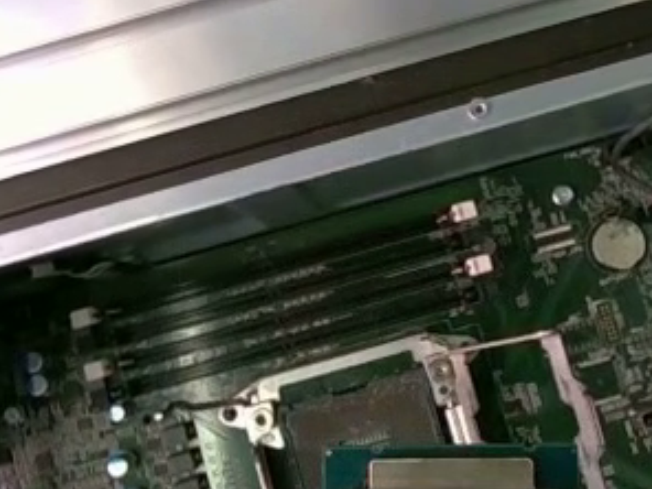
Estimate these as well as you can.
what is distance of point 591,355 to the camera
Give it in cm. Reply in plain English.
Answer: Point 591,355 sits about 32.7 cm away.
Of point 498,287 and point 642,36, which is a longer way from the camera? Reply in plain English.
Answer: My answer is point 498,287.
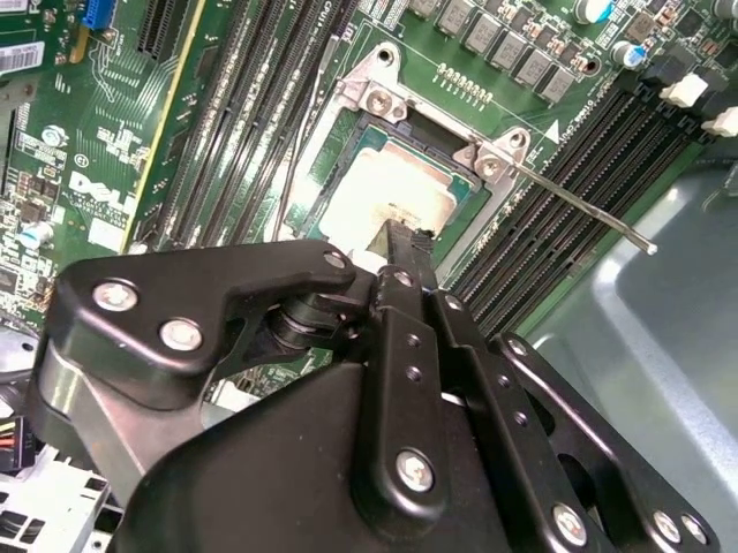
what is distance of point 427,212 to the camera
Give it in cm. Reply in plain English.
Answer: Point 427,212 sits about 17.2 cm away.
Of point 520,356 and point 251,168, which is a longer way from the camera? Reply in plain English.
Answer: My answer is point 251,168.
